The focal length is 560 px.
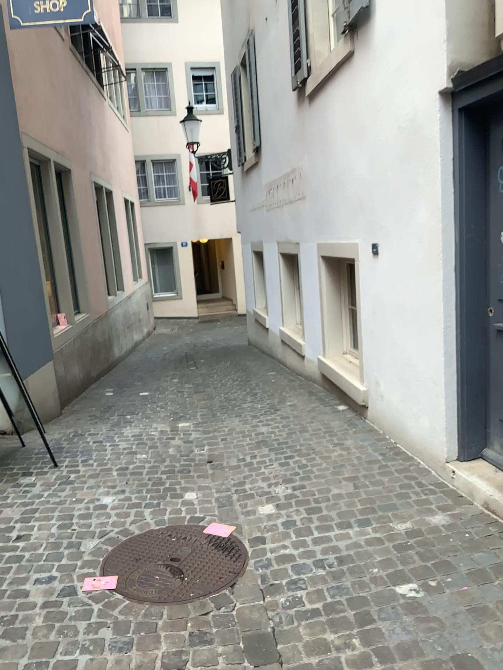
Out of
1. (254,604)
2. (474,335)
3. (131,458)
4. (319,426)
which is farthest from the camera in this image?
(319,426)

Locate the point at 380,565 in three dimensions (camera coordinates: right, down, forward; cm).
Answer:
(58, 107, 253)

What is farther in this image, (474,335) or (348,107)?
(348,107)

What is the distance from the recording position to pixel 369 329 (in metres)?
4.33

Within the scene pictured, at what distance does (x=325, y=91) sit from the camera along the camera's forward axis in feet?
16.2

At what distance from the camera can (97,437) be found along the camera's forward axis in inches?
182

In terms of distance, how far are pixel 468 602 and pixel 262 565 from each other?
0.91 metres

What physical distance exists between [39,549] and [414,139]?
3.00 m

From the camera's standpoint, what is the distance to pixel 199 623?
2.25m

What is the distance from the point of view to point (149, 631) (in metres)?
2.20

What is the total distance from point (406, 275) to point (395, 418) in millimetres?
1049

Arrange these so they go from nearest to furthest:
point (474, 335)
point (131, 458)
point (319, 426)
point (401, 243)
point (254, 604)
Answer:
1. point (254, 604)
2. point (474, 335)
3. point (401, 243)
4. point (131, 458)
5. point (319, 426)

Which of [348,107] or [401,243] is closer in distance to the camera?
[401,243]

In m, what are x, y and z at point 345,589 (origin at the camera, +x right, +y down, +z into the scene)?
(0.41, 1.11, 2.39)

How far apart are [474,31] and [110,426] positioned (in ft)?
12.9

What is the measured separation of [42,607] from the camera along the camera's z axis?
2.37 m

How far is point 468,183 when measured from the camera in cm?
300

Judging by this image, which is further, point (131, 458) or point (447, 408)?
point (131, 458)

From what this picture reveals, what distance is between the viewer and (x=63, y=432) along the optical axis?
478cm

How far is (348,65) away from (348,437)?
280 centimetres

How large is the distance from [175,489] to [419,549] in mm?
1562

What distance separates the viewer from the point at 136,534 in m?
2.98

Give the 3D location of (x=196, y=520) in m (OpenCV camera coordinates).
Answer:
(-0.30, 1.07, 3.12)
